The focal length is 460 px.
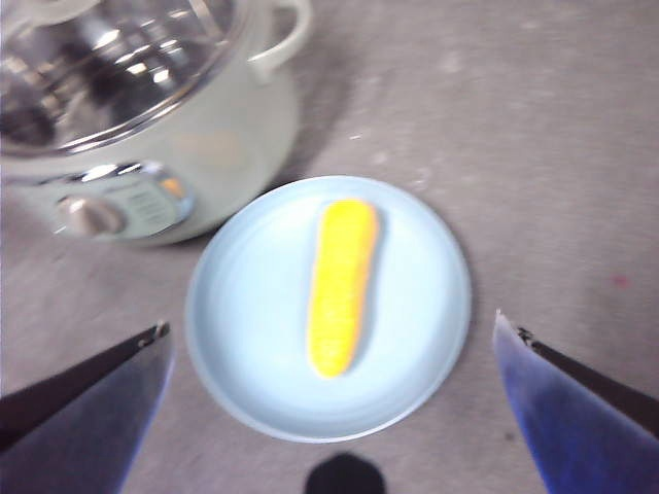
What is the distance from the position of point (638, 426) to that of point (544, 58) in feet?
1.433

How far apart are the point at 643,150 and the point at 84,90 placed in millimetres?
474

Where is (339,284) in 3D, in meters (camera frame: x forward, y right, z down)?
(0.311, 0.001, 0.026)

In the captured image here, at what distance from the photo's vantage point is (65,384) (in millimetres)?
74

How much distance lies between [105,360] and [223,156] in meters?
0.263

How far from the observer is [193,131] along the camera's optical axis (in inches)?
11.88

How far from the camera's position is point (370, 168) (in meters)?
0.403

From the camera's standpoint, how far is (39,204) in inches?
12.77

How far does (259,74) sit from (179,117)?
0.067 meters

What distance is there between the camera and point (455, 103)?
42.1cm

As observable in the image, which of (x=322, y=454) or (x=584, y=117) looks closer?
(x=322, y=454)

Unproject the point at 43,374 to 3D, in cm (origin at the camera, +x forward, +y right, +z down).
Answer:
(36.0, -22.7, 9.9)

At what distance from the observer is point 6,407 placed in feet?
0.219

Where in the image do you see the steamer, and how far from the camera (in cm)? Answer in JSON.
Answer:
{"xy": [155, 124], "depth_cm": 28.7}

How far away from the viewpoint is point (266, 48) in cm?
32.0

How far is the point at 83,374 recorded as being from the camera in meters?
0.078

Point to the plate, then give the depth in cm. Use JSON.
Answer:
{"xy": [422, 310], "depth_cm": 33.0}

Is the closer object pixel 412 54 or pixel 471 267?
pixel 471 267

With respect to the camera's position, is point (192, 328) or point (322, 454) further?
point (192, 328)
